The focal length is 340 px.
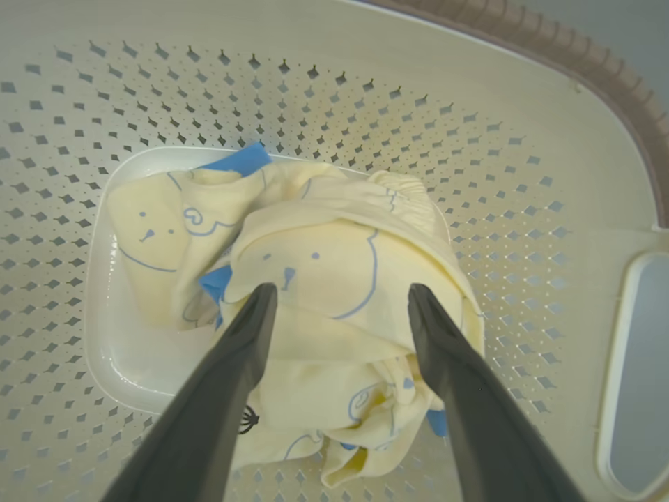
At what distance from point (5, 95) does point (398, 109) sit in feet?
0.56

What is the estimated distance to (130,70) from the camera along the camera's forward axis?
5.98 inches

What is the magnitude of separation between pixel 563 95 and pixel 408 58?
0.06 m

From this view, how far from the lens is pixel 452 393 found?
0.07 meters

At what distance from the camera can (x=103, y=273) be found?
8.05 inches

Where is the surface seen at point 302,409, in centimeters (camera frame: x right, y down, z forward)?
(-1.2, 6.2, 13.5)

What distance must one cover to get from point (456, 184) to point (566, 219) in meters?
0.06

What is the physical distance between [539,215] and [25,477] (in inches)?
9.86

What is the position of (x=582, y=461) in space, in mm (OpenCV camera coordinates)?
(93, 80, 125)

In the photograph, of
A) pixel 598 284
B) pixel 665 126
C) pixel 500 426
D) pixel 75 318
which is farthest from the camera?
pixel 75 318

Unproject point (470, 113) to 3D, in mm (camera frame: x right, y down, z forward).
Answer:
(57, -58, 141)

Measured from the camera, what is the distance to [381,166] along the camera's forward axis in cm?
19.6

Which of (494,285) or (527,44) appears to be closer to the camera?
(527,44)

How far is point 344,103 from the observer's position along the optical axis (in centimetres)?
16.0

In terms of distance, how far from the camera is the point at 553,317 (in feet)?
0.47

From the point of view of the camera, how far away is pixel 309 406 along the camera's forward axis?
13.5cm

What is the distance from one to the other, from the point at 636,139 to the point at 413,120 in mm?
84

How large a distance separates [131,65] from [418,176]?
0.492ft

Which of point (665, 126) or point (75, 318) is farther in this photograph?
point (75, 318)

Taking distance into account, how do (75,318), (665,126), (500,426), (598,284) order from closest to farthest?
(500,426) < (665,126) < (598,284) < (75,318)

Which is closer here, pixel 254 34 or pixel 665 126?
pixel 665 126

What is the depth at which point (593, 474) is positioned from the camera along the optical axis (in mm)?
121

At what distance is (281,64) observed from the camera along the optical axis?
0.14 m
